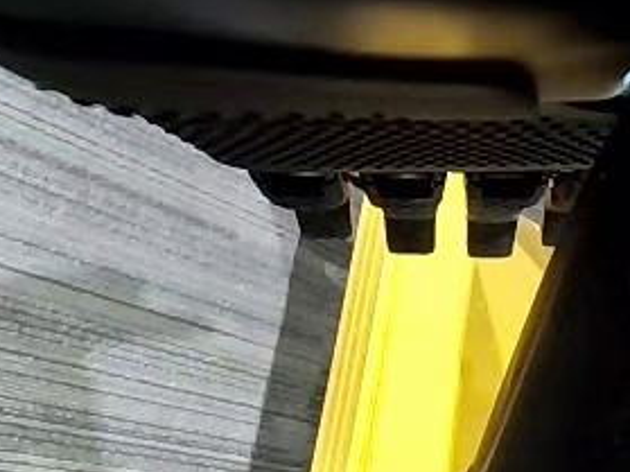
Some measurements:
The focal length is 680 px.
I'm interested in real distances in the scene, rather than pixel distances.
Measured point to point, the spot at pixel (x=315, y=123) and the spot at pixel (x=518, y=141) are 23 millimeters apart.
Measured from the camera, the spot at pixel (x=315, y=123) is 77 millimeters away.
Measured from the camera, the spot at pixel (x=398, y=193) is 155 millimeters away.
